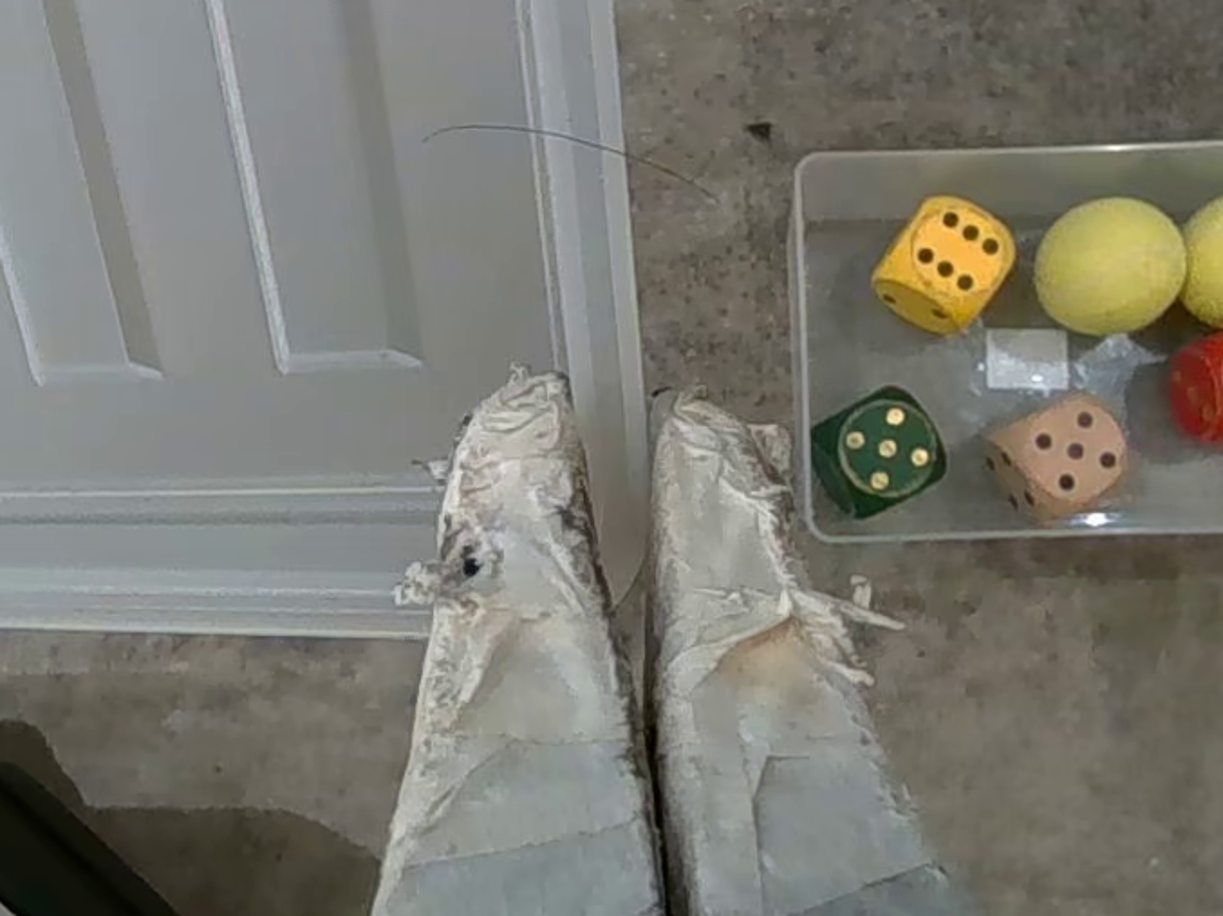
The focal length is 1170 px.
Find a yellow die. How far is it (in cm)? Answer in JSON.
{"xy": [943, 266], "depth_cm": 56.1}
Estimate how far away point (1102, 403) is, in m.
0.556
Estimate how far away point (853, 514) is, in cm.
58.2
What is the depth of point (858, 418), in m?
0.559
